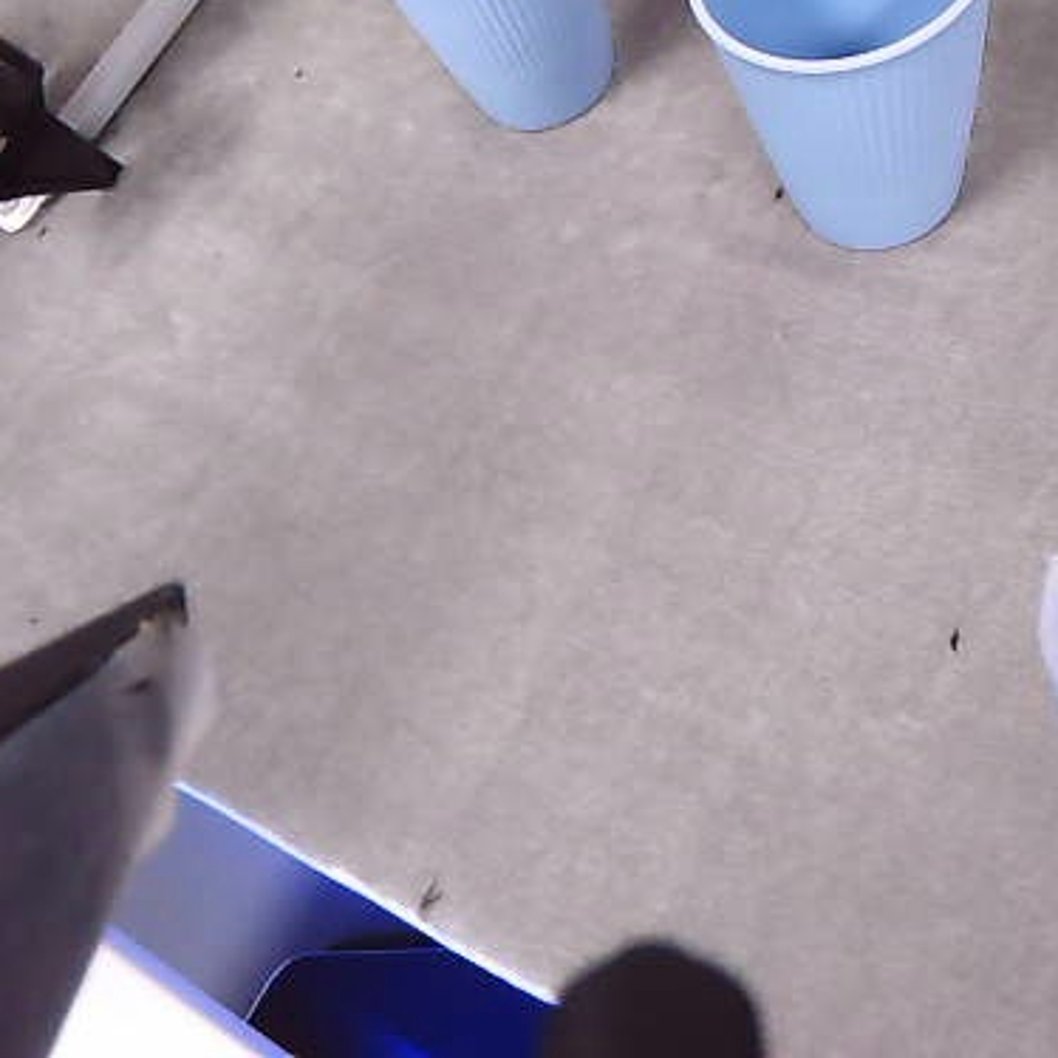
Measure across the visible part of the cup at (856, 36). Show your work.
Actual span: about 7.8 cm
Opposite edges: (693, 12), (981, 56)
Apparent span = sqrt((981 - 693)^2 + (56 - 12)^2) = 291 px
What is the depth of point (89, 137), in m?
0.531
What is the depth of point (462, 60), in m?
0.440
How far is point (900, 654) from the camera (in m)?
0.355
